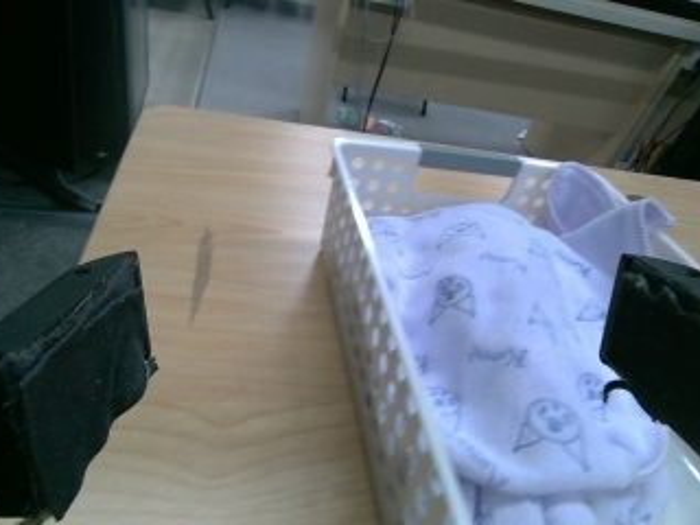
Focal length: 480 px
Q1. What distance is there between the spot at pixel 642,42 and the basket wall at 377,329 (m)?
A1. 1.7

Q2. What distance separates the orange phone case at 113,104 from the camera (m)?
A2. Orange phone case not visible.

